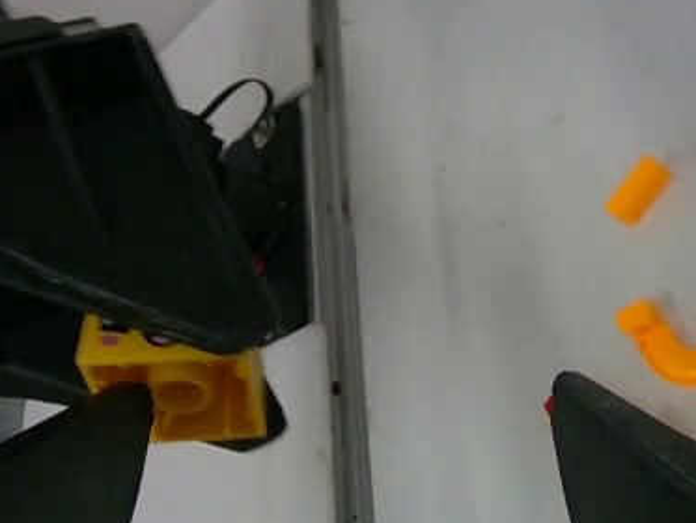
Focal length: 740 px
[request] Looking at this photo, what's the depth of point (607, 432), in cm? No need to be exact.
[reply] Point (607, 432) sits about 11 centimeters away.
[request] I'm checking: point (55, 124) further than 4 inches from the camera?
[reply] yes
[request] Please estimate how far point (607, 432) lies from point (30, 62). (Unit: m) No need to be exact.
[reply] Best guess: 0.14 meters.
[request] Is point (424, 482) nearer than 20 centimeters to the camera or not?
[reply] no
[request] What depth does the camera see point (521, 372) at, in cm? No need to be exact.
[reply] 38 centimeters.
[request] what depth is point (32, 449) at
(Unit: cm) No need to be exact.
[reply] Approximately 10 centimeters.
